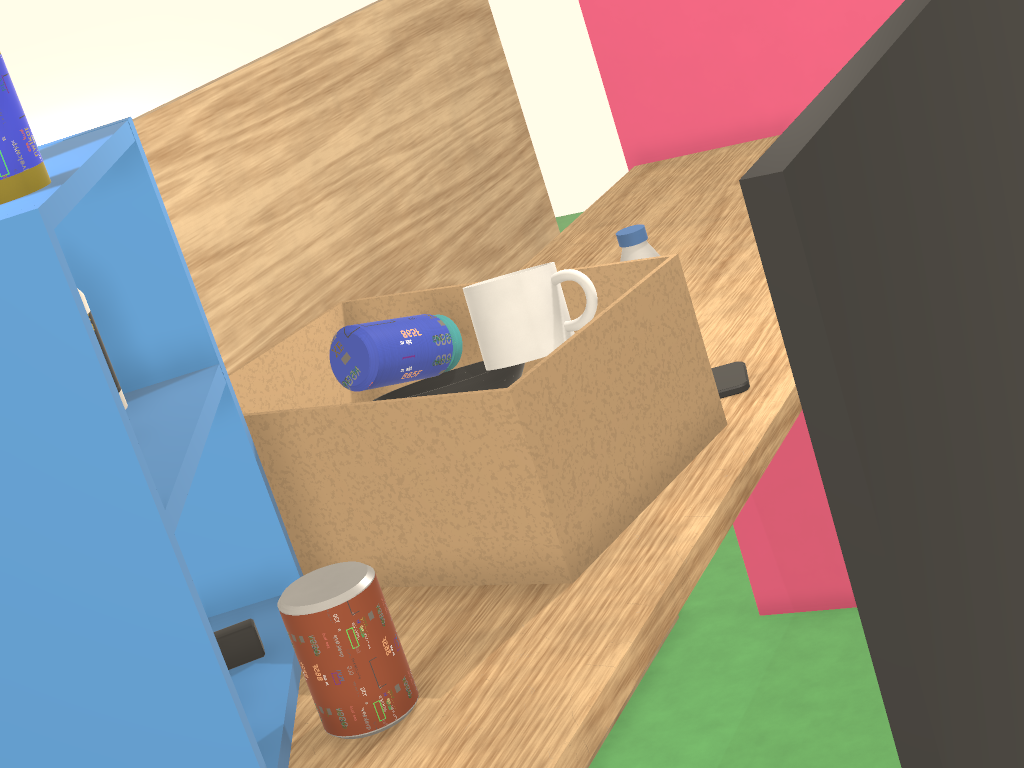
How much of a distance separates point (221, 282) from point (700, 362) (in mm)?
737

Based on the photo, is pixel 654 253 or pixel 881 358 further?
pixel 654 253

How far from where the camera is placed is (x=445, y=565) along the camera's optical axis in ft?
4.985

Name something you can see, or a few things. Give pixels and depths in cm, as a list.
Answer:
- mug (525,314): 160.0 cm
- jar (394,351): 168.1 cm

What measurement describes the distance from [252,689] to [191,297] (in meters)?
0.326

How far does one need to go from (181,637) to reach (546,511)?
13.93 inches

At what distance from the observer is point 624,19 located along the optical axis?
2.808 m

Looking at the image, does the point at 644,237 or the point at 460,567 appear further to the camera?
the point at 644,237

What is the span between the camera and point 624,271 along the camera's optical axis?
1.665 metres

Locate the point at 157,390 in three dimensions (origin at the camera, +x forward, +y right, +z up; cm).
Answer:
(149.3, -29.1, -0.5)

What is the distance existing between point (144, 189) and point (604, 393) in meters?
0.411

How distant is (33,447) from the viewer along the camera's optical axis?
1.147m

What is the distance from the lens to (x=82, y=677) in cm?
119.4

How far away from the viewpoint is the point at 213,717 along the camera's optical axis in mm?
1207

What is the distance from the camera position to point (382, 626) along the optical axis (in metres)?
1.304

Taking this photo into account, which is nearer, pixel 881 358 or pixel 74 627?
pixel 881 358

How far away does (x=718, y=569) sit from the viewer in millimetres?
3366

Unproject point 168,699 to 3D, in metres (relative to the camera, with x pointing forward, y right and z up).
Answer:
(1.202, -0.227, -0.208)
